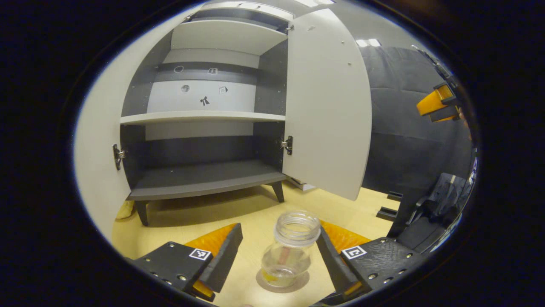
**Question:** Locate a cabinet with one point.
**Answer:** 204,117

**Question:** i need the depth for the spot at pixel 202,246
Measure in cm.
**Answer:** 7.7 cm

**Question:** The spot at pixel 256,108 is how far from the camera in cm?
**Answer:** 60.7 cm

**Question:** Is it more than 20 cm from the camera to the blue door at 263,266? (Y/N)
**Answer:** I can't see the blue door here.

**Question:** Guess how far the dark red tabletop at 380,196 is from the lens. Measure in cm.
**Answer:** I can't tell, because I don't see any dark red tabletop.

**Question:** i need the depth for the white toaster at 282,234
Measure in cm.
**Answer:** The camera can't see the white toaster from here.

